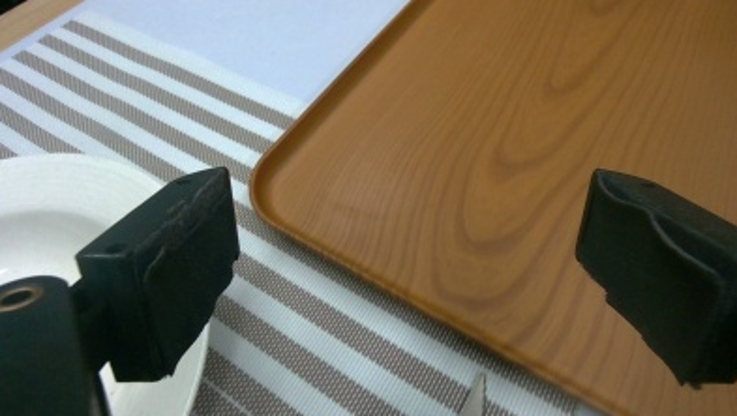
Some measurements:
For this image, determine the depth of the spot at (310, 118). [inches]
9.9 in

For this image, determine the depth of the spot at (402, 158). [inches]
9.4 in

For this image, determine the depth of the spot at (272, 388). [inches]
7.1 in

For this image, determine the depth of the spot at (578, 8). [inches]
11.9 in

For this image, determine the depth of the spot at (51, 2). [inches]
14.7 in

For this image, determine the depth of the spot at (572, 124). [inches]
9.6 in

